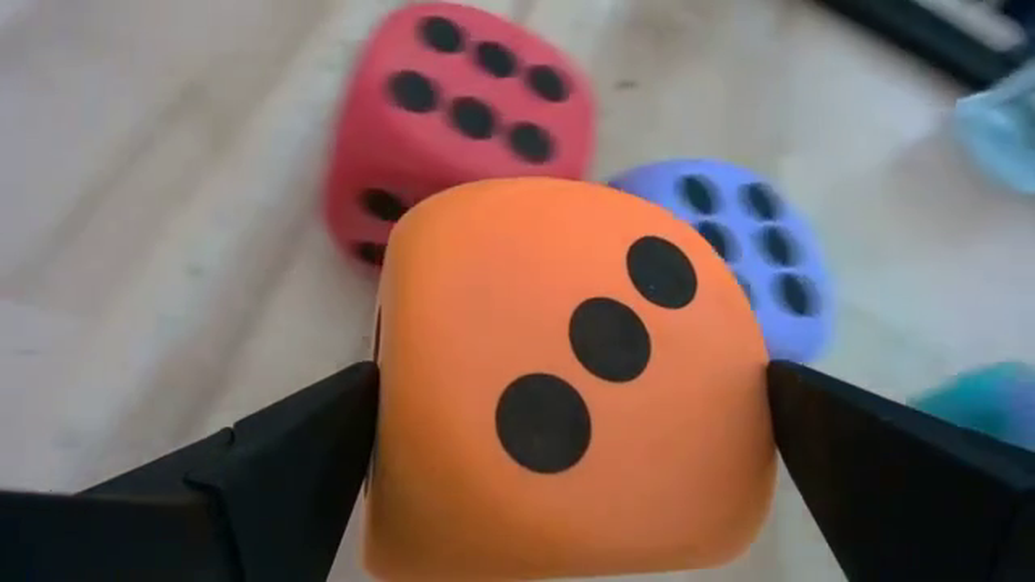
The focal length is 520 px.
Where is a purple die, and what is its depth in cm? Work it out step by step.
Pixel: (713, 193)
Edge pixels: (669, 160), (829, 333)
Span in the image = √((829 - 669)² + (333 - 160)²) = 236 px
Actual span ≈ 8.2 cm
Depth = focal length × actual span / span in the image = 520 × 8.2 / 236 = 18.1 cm
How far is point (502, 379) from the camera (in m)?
0.087
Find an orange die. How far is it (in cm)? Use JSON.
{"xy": [576, 461], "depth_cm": 8.6}
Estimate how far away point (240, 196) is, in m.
0.209
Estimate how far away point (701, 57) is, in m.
0.361
